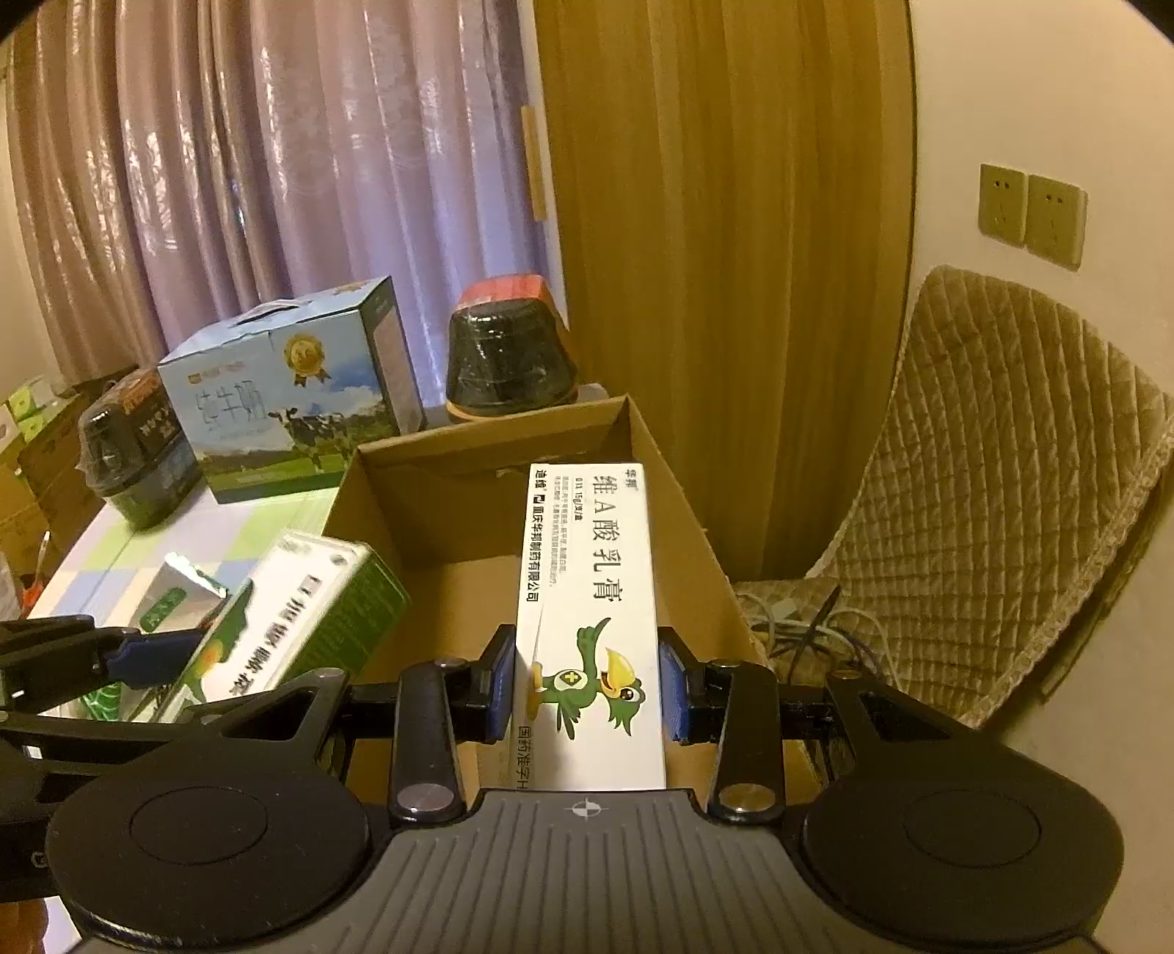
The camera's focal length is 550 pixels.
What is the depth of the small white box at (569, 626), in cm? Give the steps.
True size ≈ 3.4 cm
Edges: (517, 627), (655, 626)
Size in the image = √((655 − 517)² + (627 − 626)²) = 138 px
Depth = focal length × true size ÷ size in the image = 550 × 3.4 ÷ 138 = 13.6 cm
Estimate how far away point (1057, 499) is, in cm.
38.3
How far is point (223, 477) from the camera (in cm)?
56.6
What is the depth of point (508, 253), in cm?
131.4
